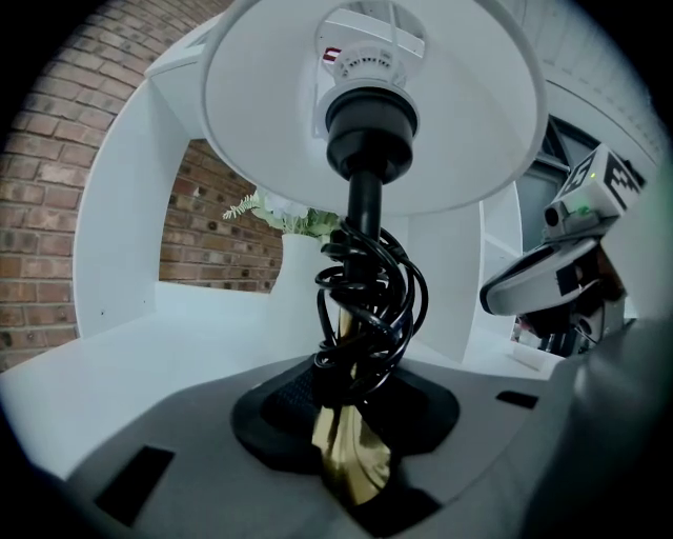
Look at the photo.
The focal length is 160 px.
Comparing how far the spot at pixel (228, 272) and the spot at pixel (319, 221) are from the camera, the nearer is the spot at pixel (319, 221).
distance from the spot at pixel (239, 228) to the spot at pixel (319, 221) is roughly 55.4cm
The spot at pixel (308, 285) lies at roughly 25.1cm from the camera.
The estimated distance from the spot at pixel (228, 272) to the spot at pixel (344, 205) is 64.3cm.
